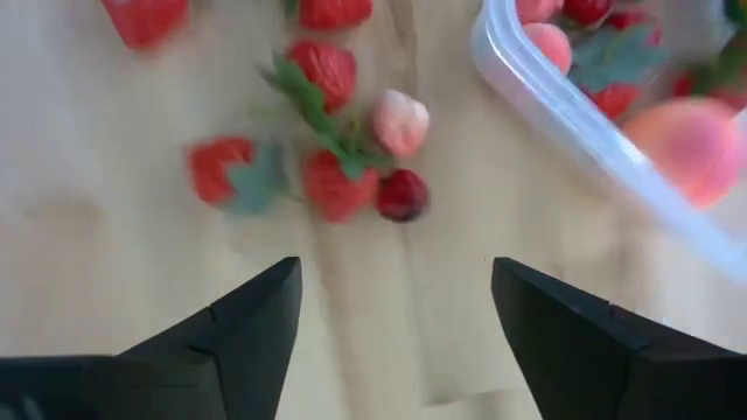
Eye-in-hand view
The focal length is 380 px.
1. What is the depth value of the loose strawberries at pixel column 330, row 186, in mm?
Somewhere near 157 millimetres.
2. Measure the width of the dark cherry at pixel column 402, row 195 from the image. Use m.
0.023 metres wide.
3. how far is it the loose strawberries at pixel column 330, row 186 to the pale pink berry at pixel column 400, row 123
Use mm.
That's roughly 41 millimetres.
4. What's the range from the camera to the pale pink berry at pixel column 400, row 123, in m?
The depth is 0.164 metres.
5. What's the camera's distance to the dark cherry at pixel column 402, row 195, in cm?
I'd say 17.1 centimetres.
